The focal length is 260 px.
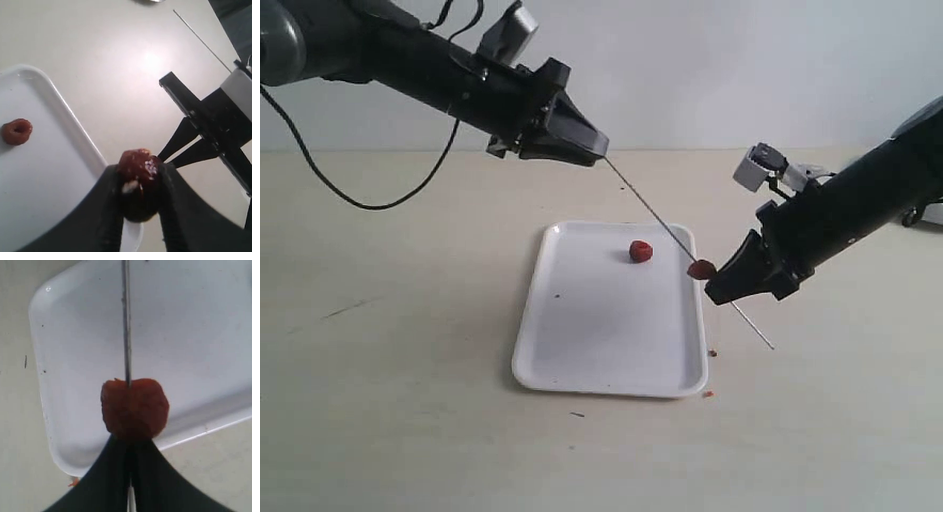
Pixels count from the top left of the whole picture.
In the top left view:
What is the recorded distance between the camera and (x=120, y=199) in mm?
105

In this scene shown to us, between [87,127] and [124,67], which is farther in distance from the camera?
[124,67]

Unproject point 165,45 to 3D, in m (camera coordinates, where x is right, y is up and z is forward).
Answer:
(0.082, 0.167, 0.526)

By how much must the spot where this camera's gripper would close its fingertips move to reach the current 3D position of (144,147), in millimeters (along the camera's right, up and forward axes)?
(23, -8, 285)

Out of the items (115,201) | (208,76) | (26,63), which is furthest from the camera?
(208,76)

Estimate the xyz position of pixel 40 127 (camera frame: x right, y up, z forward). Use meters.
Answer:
(-0.095, -0.001, 0.295)

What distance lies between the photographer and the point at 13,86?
28.5cm

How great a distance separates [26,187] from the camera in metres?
0.269

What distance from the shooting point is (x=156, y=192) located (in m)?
0.107

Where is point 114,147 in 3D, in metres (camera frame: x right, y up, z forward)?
(-0.016, -0.030, 0.364)

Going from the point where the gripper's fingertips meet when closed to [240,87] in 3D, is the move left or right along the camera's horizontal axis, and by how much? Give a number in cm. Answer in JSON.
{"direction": "right", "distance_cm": 9.8}

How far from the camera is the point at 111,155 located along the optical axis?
357 mm

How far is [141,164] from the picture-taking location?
10.9 cm

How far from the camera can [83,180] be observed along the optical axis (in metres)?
0.315

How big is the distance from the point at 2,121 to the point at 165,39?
378 millimetres

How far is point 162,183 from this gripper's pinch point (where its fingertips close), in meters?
0.022

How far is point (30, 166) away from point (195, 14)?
0.583 metres

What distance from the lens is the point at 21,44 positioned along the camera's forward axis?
1.008 ft

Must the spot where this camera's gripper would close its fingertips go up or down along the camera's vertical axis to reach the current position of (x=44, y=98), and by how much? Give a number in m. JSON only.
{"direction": "up", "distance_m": 0.059}

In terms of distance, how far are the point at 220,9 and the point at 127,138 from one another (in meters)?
2.173

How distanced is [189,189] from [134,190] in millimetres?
24

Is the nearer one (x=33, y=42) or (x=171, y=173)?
(x=171, y=173)

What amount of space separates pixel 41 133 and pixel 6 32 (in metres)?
0.122

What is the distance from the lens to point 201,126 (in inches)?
11.06

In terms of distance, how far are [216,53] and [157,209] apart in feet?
2.191

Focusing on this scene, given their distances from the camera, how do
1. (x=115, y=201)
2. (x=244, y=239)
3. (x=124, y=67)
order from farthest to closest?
(x=124, y=67) → (x=115, y=201) → (x=244, y=239)

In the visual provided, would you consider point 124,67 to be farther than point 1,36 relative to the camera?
Yes
